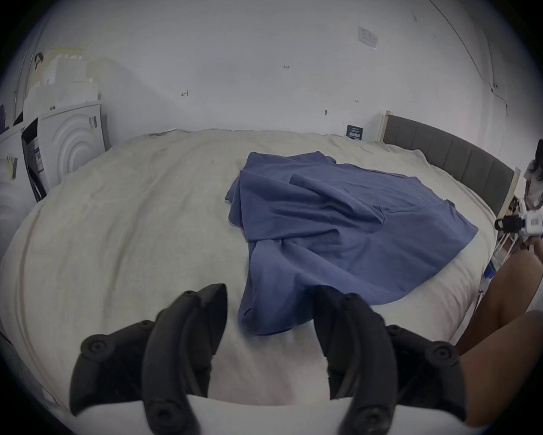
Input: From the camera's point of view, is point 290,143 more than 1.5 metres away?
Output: nope
